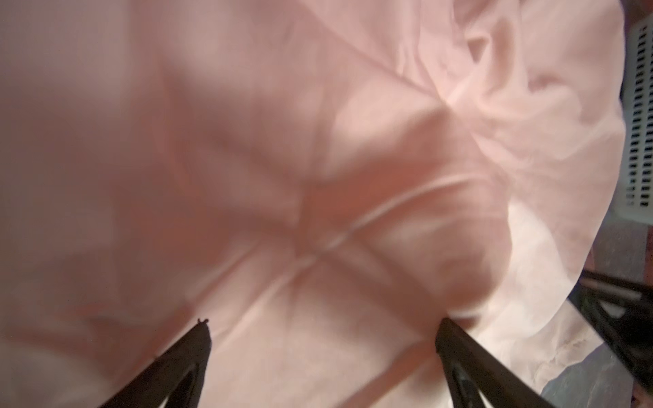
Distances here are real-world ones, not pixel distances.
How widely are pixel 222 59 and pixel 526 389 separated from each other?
0.165 metres

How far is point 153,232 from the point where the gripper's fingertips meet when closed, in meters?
0.089

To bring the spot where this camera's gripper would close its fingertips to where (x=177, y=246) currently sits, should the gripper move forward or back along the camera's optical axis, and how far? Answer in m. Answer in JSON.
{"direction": "forward", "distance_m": 0.019}

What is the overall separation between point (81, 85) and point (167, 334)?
0.110 metres

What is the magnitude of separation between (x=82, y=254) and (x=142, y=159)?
0.147 feet

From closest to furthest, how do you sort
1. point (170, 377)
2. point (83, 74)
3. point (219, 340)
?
point (170, 377), point (83, 74), point (219, 340)

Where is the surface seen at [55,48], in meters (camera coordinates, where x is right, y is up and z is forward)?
(-0.107, 0.058, 0.091)

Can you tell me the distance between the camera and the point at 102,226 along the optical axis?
100 mm

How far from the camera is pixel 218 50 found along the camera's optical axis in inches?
4.55

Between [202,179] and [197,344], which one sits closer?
[197,344]

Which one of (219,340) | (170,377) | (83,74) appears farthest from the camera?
(219,340)

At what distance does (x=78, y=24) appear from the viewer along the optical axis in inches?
3.70

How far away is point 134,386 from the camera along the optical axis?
64 millimetres

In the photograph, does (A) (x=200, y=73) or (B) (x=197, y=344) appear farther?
(A) (x=200, y=73)

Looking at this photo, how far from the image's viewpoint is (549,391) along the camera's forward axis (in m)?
0.297

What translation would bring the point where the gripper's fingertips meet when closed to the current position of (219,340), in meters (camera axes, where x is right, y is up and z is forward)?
(-0.057, -0.020, 0.032)

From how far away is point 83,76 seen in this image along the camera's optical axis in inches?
3.75

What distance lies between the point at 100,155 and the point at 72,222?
29 millimetres

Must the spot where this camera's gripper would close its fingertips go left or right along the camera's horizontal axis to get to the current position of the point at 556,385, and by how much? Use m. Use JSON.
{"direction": "right", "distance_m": 0.311}

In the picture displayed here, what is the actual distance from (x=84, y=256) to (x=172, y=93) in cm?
7.7

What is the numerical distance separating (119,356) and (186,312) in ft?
0.100

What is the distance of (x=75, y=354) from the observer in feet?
0.322

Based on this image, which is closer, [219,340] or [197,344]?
[197,344]

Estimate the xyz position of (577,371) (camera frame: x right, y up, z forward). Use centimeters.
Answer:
(37.1, -23.1, 33.5)

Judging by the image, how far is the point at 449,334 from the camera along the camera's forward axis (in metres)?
0.087

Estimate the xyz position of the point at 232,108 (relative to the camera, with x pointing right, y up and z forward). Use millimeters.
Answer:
(-48, 46, 120)

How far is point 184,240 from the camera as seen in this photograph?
115mm
